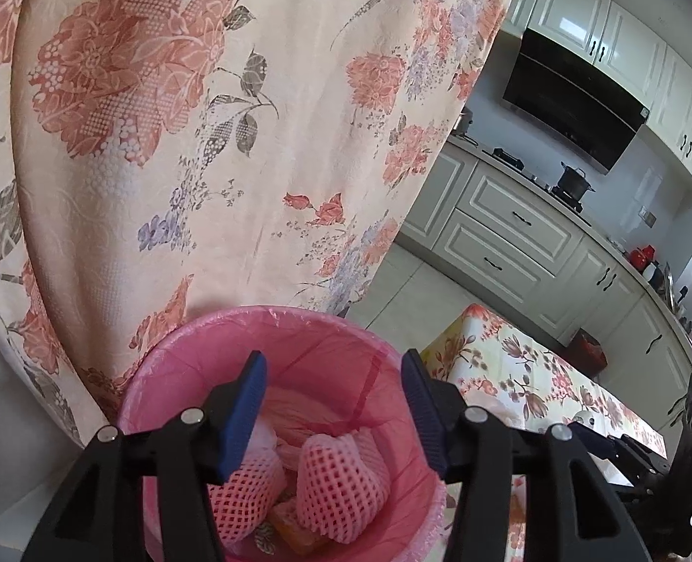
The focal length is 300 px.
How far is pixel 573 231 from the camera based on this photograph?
1317 mm

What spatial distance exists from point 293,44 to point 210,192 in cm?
12.3

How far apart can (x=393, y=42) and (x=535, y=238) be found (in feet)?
5.256

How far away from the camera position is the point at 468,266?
5.688 ft

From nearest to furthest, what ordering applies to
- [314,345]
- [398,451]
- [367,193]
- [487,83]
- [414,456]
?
1. [414,456]
2. [398,451]
3. [314,345]
4. [367,193]
5. [487,83]

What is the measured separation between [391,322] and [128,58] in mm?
1359

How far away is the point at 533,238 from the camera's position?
1.463 metres

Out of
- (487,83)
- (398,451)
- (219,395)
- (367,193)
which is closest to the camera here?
(219,395)

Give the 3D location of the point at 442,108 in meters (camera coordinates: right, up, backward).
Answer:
(0.173, 0.305, -0.459)

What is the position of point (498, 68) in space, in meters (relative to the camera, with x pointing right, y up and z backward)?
(1.068, 1.457, -1.517)

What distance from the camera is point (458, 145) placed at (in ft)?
4.853

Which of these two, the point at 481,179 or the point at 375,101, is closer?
the point at 375,101

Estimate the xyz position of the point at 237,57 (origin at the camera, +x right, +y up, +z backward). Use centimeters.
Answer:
(-6.4, 13.5, -13.8)

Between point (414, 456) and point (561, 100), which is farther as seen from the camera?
point (561, 100)

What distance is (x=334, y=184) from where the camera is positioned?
0.313 metres

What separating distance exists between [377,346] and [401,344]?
1.054 m

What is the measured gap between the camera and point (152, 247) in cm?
13.7

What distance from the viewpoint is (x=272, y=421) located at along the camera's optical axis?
1.124 feet

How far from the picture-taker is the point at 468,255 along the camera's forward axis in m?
1.709

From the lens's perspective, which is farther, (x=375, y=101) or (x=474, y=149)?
(x=474, y=149)

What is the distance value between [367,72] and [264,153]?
0.128 m

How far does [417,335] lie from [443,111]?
1.051 meters

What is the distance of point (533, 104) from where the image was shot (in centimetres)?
144.9
